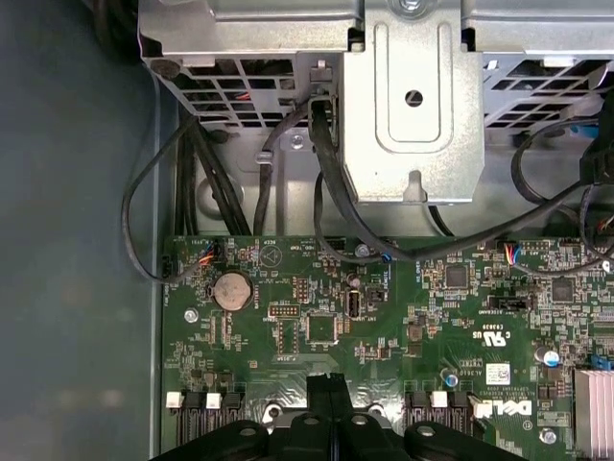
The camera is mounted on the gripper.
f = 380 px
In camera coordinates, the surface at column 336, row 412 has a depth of 11.9 centimetres.
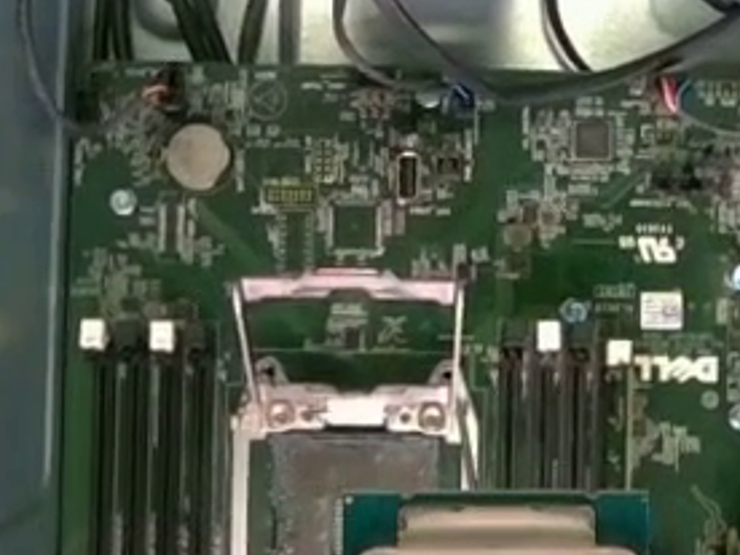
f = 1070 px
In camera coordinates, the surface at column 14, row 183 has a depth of 29.8 centimetres.
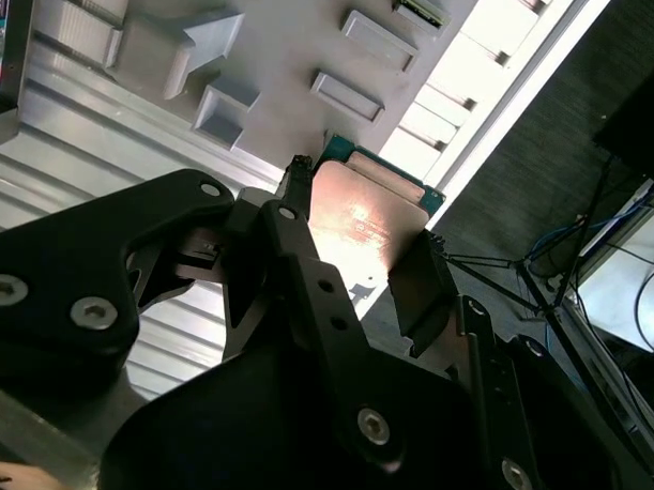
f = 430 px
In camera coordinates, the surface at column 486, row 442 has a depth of 7.0 centimetres.
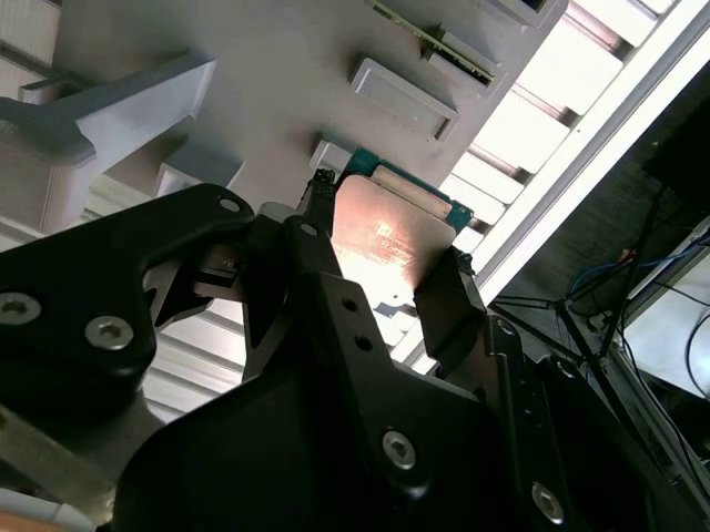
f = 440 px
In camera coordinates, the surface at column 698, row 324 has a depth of 119.4 centimetres.
